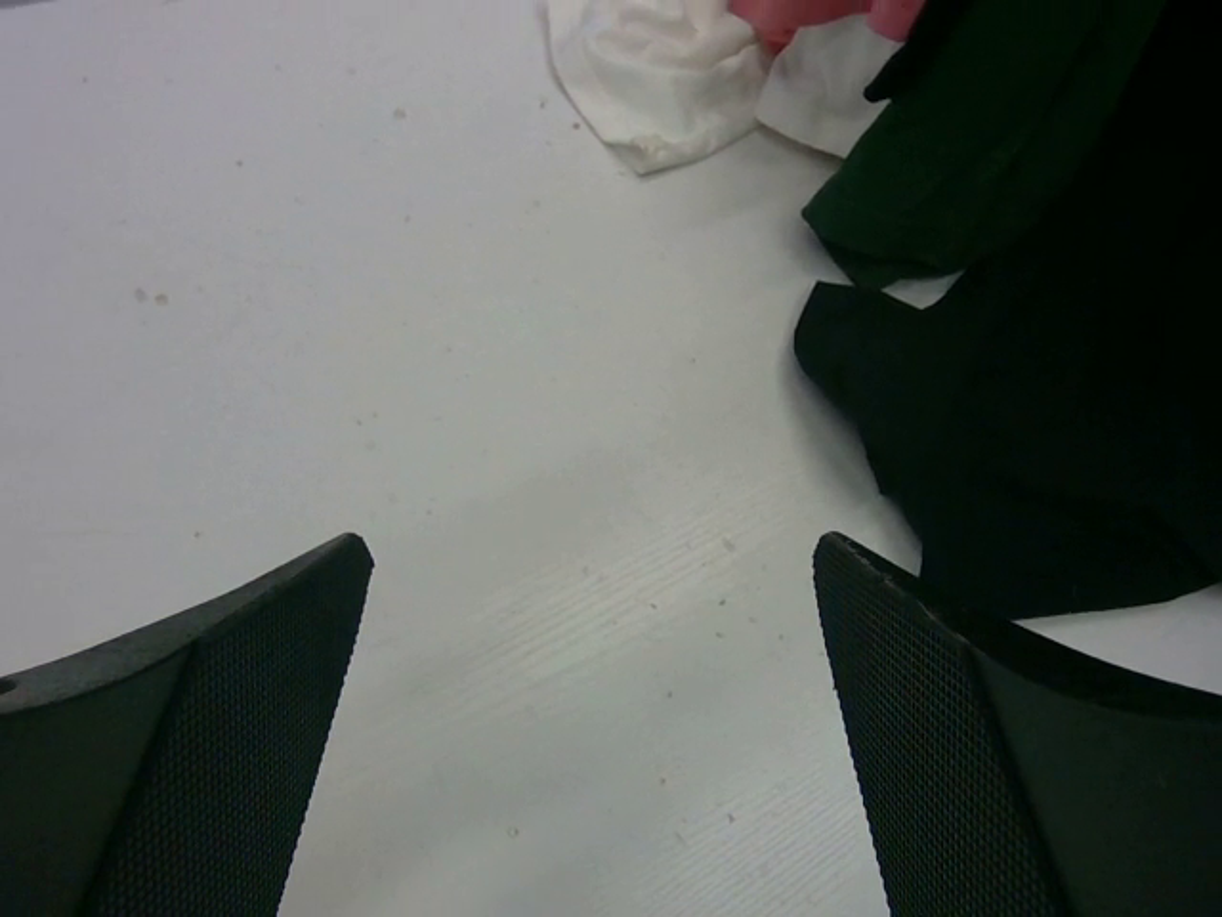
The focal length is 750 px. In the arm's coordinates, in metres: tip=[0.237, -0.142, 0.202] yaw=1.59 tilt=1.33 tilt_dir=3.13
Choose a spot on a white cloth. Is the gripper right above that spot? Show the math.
White cloth: pixel (663, 77)
Going straight down, the gripper lands at: (541, 731)
Gap right in the picture ≈ 0.058 m
Gap up in the picture ≈ 0.395 m
Picture right, in the arm's axes = (cos(yaw), sin(yaw)) = (cos(1.59), sin(1.59)) = (-0.019, 1.000)
Picture up, in the arm's axes = (-sin(yaw), cos(yaw)) = (-1.000, -0.019)
Move = gap right × picture right + gap up × picture up = 0.058 × (-0.019, 1.000) + 0.395 × (-1.000, -0.019) = (-0.396, 0.050) m
Goal = tip + move = (0.237, -0.142) + (-0.396, 0.050) = (-0.159, -0.092) m
Distance to move = √((-0.396)² + 0.050²) = 0.399 m
Lined up (within 0.02 m)? 0.399 ≥ 0.02, so no
